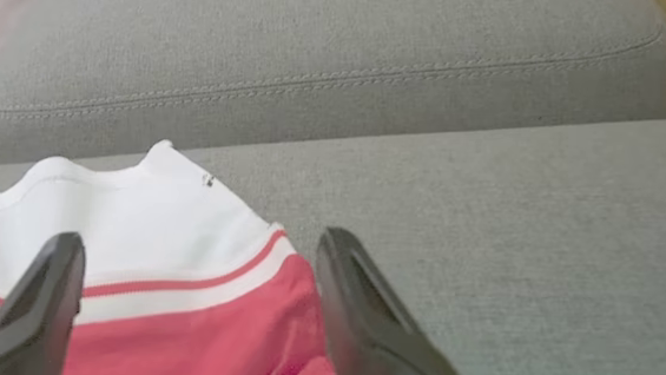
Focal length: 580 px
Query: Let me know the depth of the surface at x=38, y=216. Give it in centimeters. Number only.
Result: 21.5
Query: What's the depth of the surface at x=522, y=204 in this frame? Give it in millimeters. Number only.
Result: 233
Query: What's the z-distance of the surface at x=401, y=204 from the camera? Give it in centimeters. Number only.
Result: 23.3
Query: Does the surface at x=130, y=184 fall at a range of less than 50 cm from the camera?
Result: Yes.
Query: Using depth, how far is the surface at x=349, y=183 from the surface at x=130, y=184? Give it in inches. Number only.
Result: 3.6
